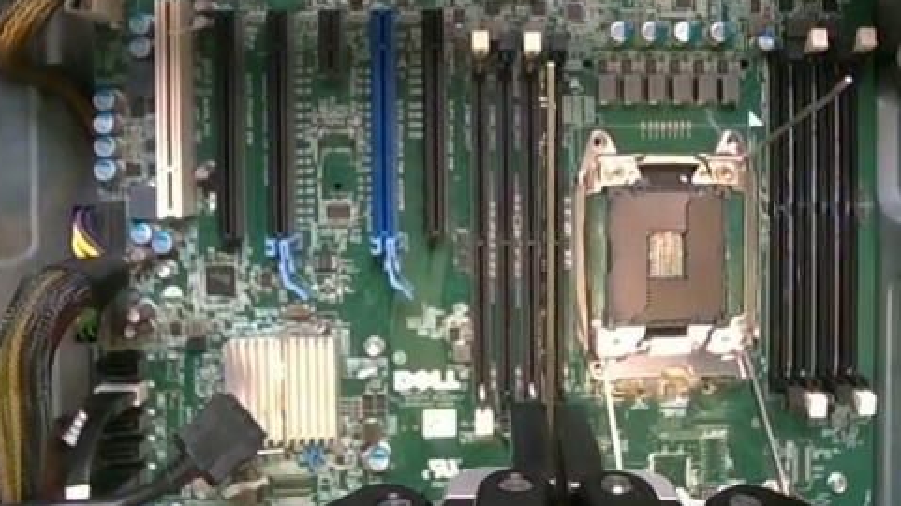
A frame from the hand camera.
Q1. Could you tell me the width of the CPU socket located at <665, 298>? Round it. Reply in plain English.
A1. The physical width of the CPU socket located at <665, 298> comes out to 8 cm.

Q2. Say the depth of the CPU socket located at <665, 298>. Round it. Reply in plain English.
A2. Seen from the camera, the CPU socket located at <665, 298> lies at a depth of 31 cm.

